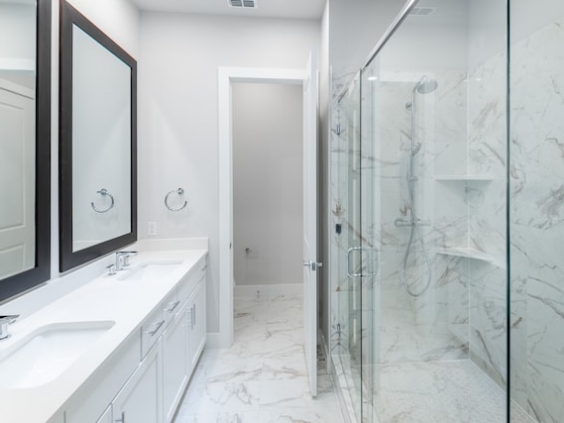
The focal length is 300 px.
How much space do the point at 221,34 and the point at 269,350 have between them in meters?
2.74

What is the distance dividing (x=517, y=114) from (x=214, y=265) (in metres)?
2.34

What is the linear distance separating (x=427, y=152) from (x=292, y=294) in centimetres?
285

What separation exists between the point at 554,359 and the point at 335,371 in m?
1.24

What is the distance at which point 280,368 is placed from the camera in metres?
2.29

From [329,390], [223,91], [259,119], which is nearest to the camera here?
[329,390]

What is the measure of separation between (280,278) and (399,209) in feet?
8.58

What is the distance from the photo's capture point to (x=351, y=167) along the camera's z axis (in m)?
2.10

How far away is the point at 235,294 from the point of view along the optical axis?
3817 millimetres

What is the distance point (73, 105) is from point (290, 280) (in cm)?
298

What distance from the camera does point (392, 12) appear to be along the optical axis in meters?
2.33

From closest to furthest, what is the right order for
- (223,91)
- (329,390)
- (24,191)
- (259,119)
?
1. (24,191)
2. (329,390)
3. (223,91)
4. (259,119)

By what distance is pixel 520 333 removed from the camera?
164 centimetres

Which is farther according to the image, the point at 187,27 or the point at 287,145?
the point at 287,145

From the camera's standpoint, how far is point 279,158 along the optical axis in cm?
384

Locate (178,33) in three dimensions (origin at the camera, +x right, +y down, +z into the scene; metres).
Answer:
(-0.88, -1.52, 2.56)

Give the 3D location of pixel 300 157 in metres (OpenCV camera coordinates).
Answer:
(0.24, -0.70, 3.85)

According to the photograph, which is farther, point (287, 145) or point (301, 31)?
point (287, 145)

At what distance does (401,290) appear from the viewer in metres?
1.50

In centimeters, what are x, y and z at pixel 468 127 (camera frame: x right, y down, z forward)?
(87, -39, 142)

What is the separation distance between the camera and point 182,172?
2578 millimetres

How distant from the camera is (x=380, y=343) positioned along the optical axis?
5.11ft

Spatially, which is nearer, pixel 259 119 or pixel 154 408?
pixel 154 408
